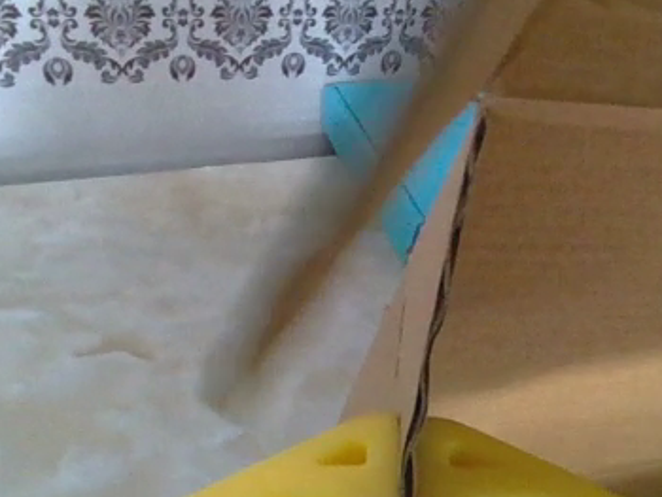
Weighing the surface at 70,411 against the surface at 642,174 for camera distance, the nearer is the surface at 642,174.
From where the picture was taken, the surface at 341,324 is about 0.322 m away.
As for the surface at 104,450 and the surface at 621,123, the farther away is the surface at 104,450.
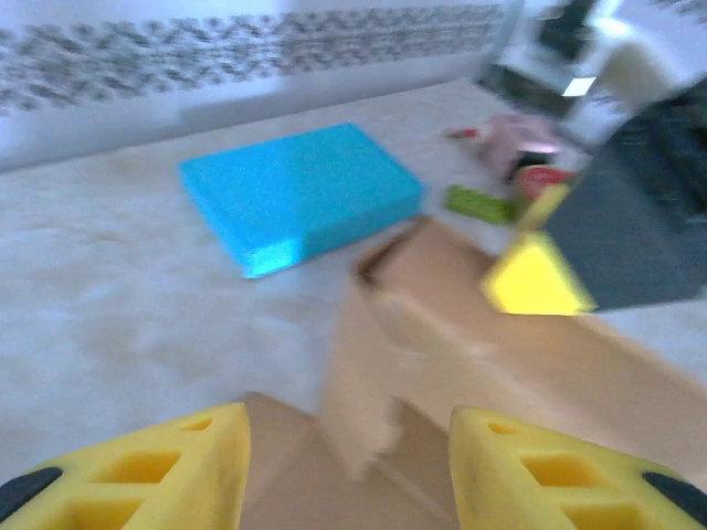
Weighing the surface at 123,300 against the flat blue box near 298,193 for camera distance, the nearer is the surface at 123,300.
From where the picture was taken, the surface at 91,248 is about 0.344 m away.
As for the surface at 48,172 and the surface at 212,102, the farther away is the surface at 212,102.
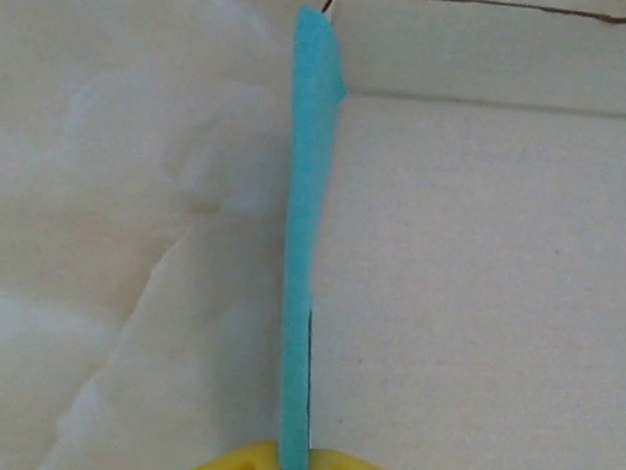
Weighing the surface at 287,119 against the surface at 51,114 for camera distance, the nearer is the surface at 51,114.
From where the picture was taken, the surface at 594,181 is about 0.149 m away.
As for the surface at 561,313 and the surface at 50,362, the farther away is the surface at 561,313.
